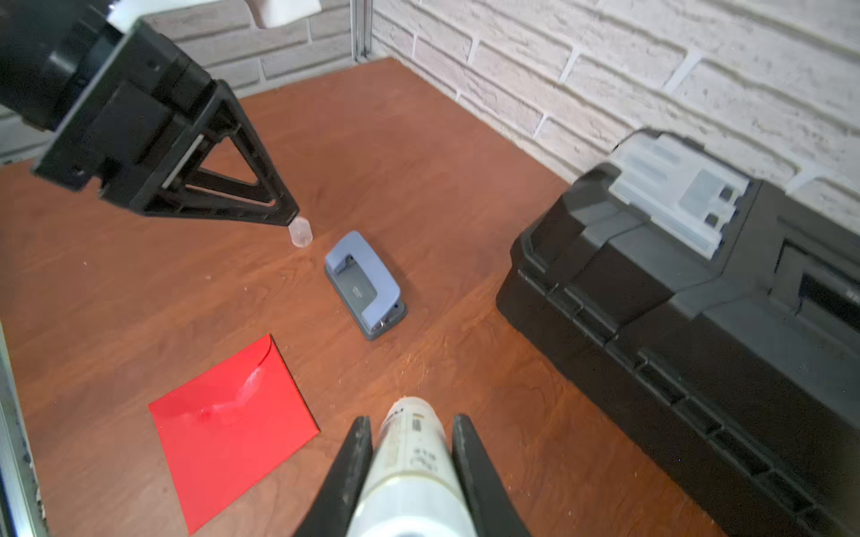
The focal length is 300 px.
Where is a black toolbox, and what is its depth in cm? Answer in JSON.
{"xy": [703, 332], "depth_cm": 20.3}
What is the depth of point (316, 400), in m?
0.289
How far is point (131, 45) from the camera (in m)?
0.118
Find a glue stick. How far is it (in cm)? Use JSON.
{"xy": [410, 500], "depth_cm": 5.2}
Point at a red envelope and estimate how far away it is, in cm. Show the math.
Pixel: (234, 422)
Opposite edges: (196, 377), (257, 481)
Apparent span = √((257 − 196)² + (481 − 377)²) = 121 px
Actual span ≈ 10.5 cm
Distance = focal length × actual span ÷ apparent span = 300 × 10.5 ÷ 121 = 26.0 cm
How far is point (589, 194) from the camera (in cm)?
23.7
